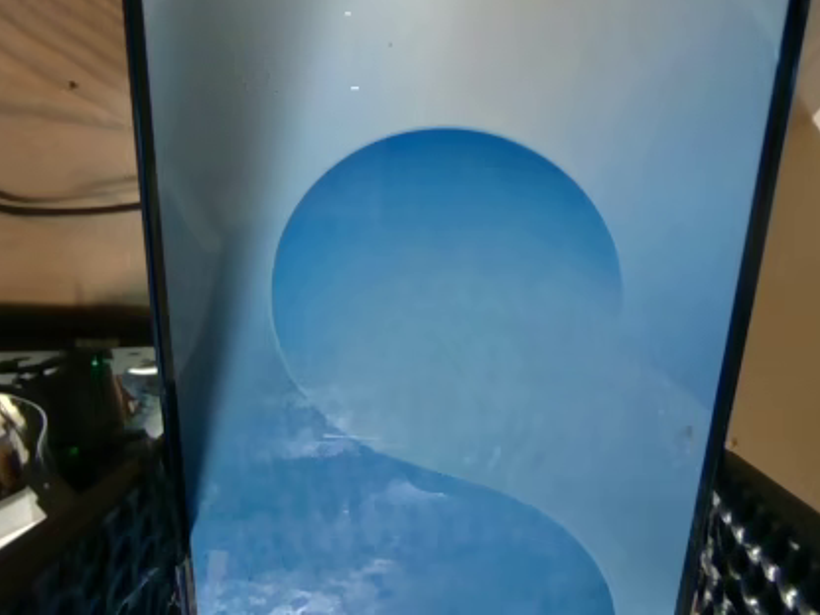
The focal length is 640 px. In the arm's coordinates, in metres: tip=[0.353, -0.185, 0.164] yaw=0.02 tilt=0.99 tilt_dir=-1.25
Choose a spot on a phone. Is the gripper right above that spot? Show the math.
Phone: at (462, 91)
Spot straight below the gripper: (436, 487)
Error right in the image: about 0.023 m
Error up in the image: about 0.031 m
Image right, in the arm's axes = (cos(yaw), sin(yaw)) = (cos(0.02), sin(0.02)) = (1.000, 0.020)
Image up, in the arm's axes = (-sin(yaw), cos(yaw)) = (-0.020, 1.000)
Move = error right * image right + error up * image up = 0.023 * (1.000, 0.020) + 0.031 * (-0.020, 1.000) = (0.022, 0.031) m
New position = tip + move = (0.353, -0.185) + (0.022, 0.031) = (0.375, -0.154) m
Distance to move = sqrt(0.022^2 + 0.031^2) = 0.038 m
Lined up (within 0.02 m)? 0.038 >= 0.02, so no
